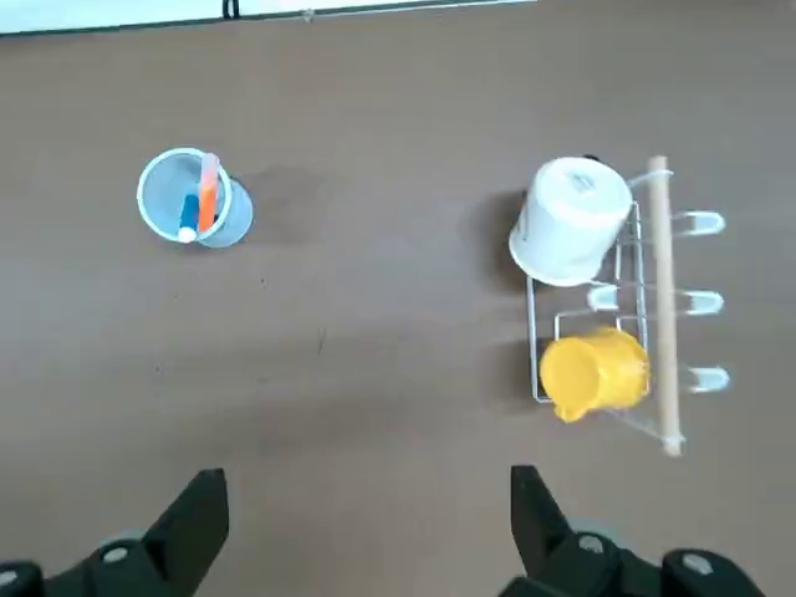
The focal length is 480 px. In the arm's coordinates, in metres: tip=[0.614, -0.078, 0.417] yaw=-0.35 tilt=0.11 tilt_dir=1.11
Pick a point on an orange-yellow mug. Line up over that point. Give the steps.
Orange-yellow mug: pixel (595, 370)
Where the gripper would land: (389, 346)
Offset right in the image: about 0.177 m
Offset up in the image: about -0.007 m
Image right, in the arm's axes = (cos(yaw), sin(yaw)) = (cos(-0.35), sin(-0.35)) = (0.939, -0.343)
Image up, in the arm's axes = (-sin(yaw), cos(yaw)) = (0.343, 0.939)
Move = offset right * image right + offset up * image up = 0.177 * (0.939, -0.343) + (-0.007) * (0.343, 0.939) = (0.164, -0.067) m
New position = tip + move = (0.614, -0.078) + (0.164, -0.067) = (0.778, -0.145) m
Length of the move = sqrt(0.164^2 + (-0.067)^2) = 0.177 m
Lined up already (within 0.02 m)? 0.177 >= 0.02, so no
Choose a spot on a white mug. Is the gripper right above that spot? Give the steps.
White mug: pixel (569, 236)
Where the gripper would land: (389, 346)
Offset right in the image: about 0.159 m
Offset up in the image: about 0.108 m
Image right, in the arm's axes = (cos(yaw), sin(yaw)) = (cos(-0.35), sin(-0.35)) = (0.939, -0.343)
Image up, in the arm's axes = (-sin(yaw), cos(yaw)) = (0.343, 0.939)
Move = offset right * image right + offset up * image up = 0.159 * (0.939, -0.343) + 0.108 * (0.343, 0.939) = (0.186, 0.047) m
New position = tip + move = (0.614, -0.078) + (0.186, 0.047) = (0.800, -0.031) m
Length of the move = sqrt(0.186^2 + 0.047^2) = 0.192 m
Lined up (within 0.02 m)? 0.192 >= 0.02, so no
